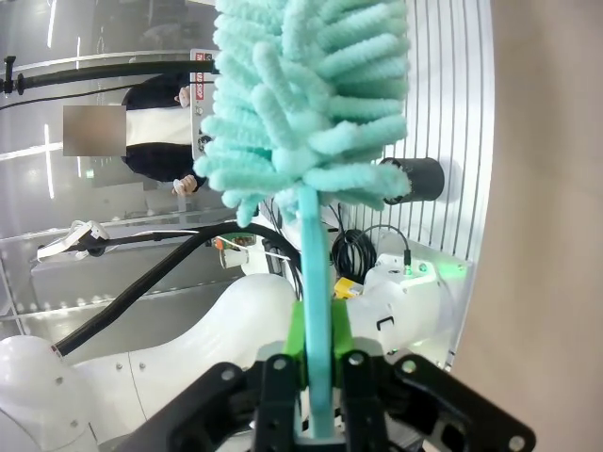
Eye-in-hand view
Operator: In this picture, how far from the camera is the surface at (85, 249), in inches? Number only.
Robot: 41.6
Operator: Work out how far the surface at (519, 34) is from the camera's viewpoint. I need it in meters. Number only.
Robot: 0.254
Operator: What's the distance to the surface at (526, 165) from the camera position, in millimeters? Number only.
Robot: 285
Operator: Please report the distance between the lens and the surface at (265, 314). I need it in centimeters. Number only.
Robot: 42.1
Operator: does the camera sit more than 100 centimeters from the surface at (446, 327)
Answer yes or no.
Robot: no
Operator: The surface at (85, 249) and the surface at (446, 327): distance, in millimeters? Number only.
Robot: 1163
